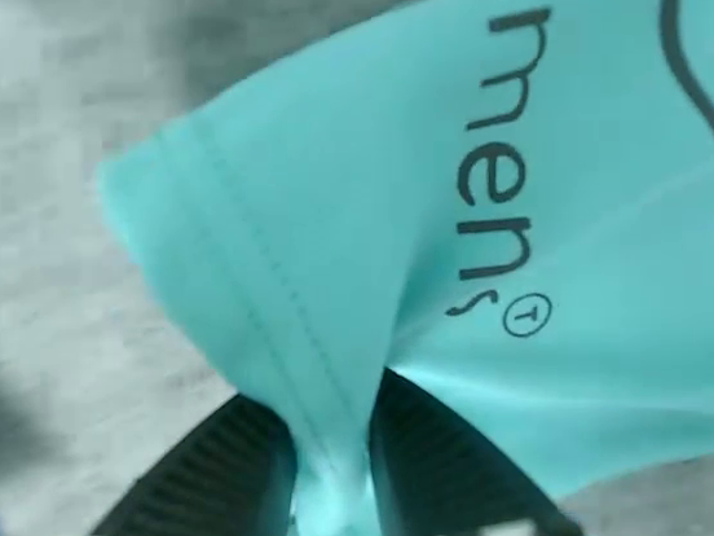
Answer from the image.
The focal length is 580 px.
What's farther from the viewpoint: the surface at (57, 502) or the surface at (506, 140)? The surface at (57, 502)
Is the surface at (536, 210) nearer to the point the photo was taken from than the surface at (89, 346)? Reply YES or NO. YES
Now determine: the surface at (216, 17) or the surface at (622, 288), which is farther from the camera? The surface at (622, 288)
